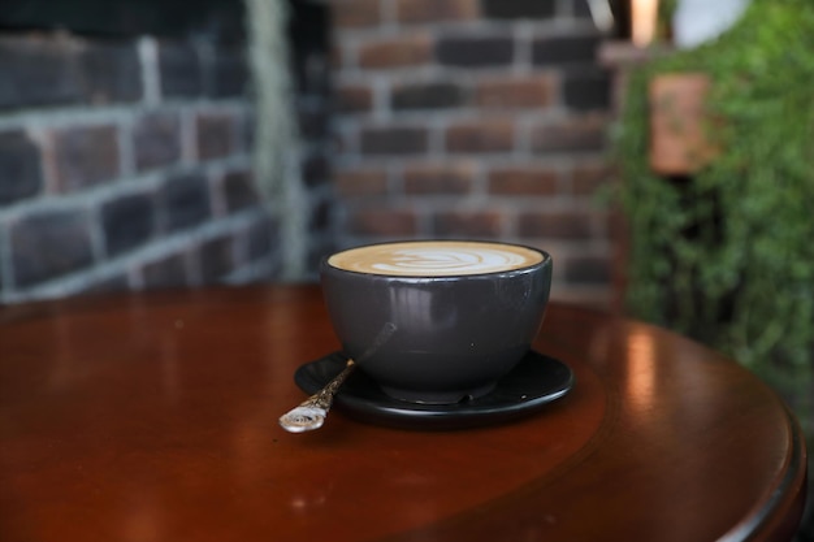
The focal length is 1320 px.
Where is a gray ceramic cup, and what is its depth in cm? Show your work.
Position in the image: (437, 313)
Endpoints: (330, 316), (544, 311)
Size in the image = √((544 − 330)² + (316 − 311)²) = 214 px
Real size ≈ 10.5 cm
Distance = focal length × real size / size in the image = 1320 × 10.5 / 214 = 64.8 cm
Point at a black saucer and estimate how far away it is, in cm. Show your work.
Position in the image: (466, 413)
Endpoints: (307, 393), (572, 385)
Size in the image = √((572 − 307)² + (393 − 385)²) = 265 px
Real size ≈ 13.2 cm
Distance = focal length × real size / size in the image = 1320 × 13.2 / 265 = 65.8 cm
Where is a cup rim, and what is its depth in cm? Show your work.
Position in the image: (440, 276)
Endpoints: (320, 265), (551, 258)
Size in the image = √((551 − 320)² + (265 − 258)²) = 231 px
Real size ≈ 11.8 cm
Distance = focal length × real size / size in the image = 1320 × 11.8 / 231 = 67.4 cm
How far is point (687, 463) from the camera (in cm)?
60.6
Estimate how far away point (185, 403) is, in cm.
69.7
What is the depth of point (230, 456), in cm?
62.1
